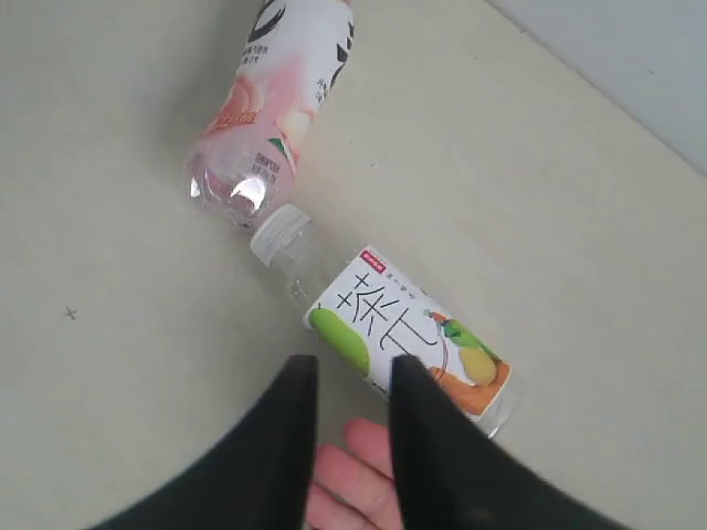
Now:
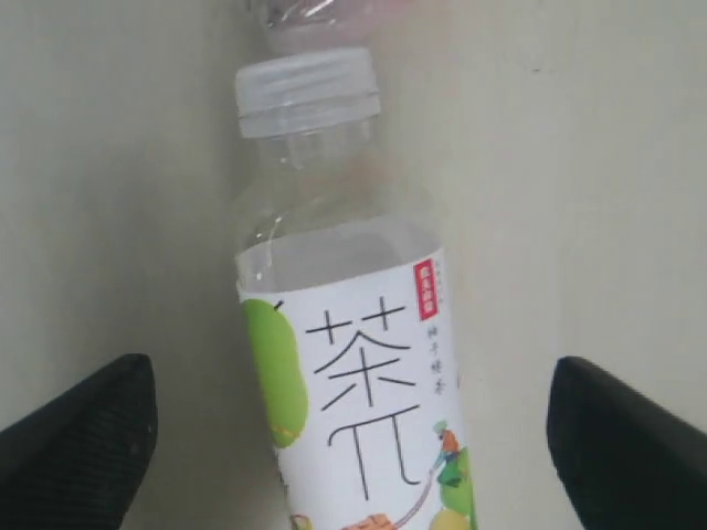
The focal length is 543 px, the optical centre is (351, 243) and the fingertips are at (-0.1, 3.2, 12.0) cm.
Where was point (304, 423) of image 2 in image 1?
[366, 348]
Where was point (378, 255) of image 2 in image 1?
[343, 262]
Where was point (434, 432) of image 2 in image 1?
[425, 315]
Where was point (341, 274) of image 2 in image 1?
[333, 277]
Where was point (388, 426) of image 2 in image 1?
[401, 324]
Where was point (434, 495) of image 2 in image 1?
[450, 344]
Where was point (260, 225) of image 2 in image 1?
[293, 289]
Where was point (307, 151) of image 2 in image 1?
[292, 249]
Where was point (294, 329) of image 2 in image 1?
[332, 310]
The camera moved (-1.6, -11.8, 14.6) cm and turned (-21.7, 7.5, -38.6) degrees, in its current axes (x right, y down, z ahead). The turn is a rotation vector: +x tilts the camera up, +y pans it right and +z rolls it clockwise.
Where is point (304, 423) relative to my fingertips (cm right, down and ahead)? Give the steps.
In image 1: (366, 348)
Lens distortion: small
With the camera's turn undone = (366, 348) rotated by (21.7, -7.5, 38.6) degrees = (298, 118)
Parallax in y = 118 - 423 = -305 px
Pixels from centre = 118 - 243 = -125 px
Depth = (focal length * move down - pixels from centre * move ahead) / parallax = (543 * (-11.8) - (-125) * 14.6) / (-305) = (-6407.4 - (-1825)) / (-305) = -4582.4 / (-305) = 15.0 cm
Right of the camera = (x - centre x) * depth / focal length = (304 - 351) * 15.0 / 543 = -1.3 cm
Down from the camera = (y - centre y) * depth / focal length = (423 - 243) * 15.0 / 543 = 5.0 cm
From the fingertips = (right, down, depth) - fingertips = (-1.3, 5.0, 15.0) - (-0.1, 3.2, 12.0) = (-1.2, 1.8, 3.0) cm
Between the fingers? no
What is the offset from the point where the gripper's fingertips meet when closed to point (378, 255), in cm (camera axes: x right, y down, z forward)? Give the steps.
In image 1: (343, 262)
Lens distortion: small
With the camera's turn undone = (343, 262) rotated by (21.7, -7.5, 38.6) degrees = (333, 29)
Parallax in y = 29 - 255 = -226 px
Pixels from centre = 29 - 243 = -214 px
Depth = (focal length * move down - pixels from centre * move ahead) / parallax = (543 * (-11.8) - (-214) * 14.6) / (-226) = (-6407.4 - (-3124.4)) / (-226) = -3283 / (-226) = 14.5 cm
Right of the camera = (x - centre x) * depth / focal length = (378 - 351) * 14.5 / 543 = 0.7 cm
Down from the camera = (y - centre y) * depth / focal length = (255 - 243) * 14.5 / 543 = 0.3 cm
From the fingertips = (right, down, depth) - fingertips = (0.7, 0.3, 14.5) - (-0.1, 3.2, 12.0) = (0.8, -2.9, 2.5) cm
Between the fingers? no
